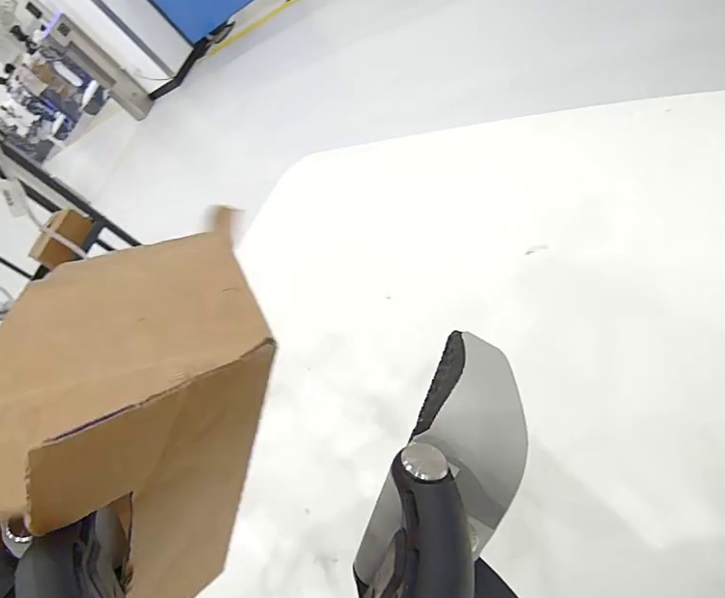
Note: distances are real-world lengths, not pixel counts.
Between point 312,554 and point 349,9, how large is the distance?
2.955 meters

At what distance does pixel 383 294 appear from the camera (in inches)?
16.94

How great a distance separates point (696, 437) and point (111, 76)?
15.692ft

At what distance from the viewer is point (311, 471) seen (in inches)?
14.36

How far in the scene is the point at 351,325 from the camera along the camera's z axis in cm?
43.2

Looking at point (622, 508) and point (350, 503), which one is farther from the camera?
point (350, 503)

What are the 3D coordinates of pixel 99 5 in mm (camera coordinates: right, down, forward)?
(-2039, -2286, 3477)

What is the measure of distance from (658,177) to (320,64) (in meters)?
2.515

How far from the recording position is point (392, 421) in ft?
1.155

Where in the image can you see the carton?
(129, 375)

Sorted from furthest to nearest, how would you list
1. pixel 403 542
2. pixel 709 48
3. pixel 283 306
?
pixel 709 48
pixel 283 306
pixel 403 542

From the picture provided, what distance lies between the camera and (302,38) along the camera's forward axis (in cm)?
290.8

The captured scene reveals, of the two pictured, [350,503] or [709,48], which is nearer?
[350,503]

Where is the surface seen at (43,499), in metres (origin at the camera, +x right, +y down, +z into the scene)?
(-0.059, 0.037, 0.072)

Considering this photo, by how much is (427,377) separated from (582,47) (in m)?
1.483

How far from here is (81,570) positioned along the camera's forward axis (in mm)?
65

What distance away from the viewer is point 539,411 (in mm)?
302

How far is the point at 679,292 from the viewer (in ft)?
0.978
